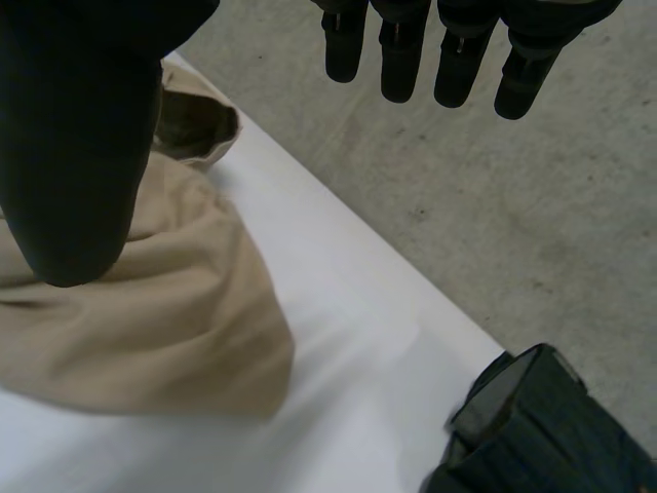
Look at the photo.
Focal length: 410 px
> Where along the depth axis is pixel [501, 300], counting from the camera? A rough figure will do.
Somewhere near 62 centimeters.
> Where along the depth axis is pixel [315, 404], counting from the camera? A rough figure will do.
Somewhere near 29 centimeters.
> Where along the depth axis is pixel [450, 235], counting from the camera? A rough figure will do.
Somewhere near 64 centimeters.
> Where along the depth axis is pixel [316, 318], counting from the camera? A rough figure will do.
Somewhere near 37 centimeters.
> Where along the depth axis is pixel [626, 388], counting from the camera? A rough figure will do.
Somewhere near 56 centimeters.
> Where along the depth axis is pixel [263, 466], counting from the camera? A rough figure will do.
Somewhere near 22 centimeters.
